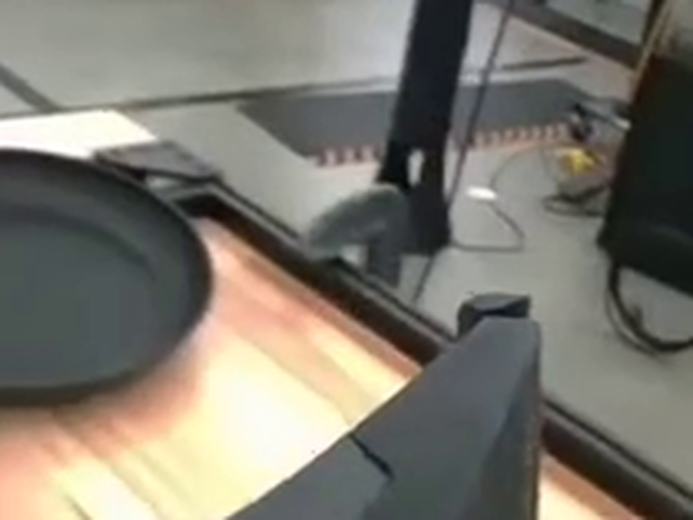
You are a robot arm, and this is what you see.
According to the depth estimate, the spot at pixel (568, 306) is 251 centimetres from the camera.
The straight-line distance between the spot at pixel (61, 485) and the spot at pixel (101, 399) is 6 centimetres.
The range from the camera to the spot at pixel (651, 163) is 254 centimetres.
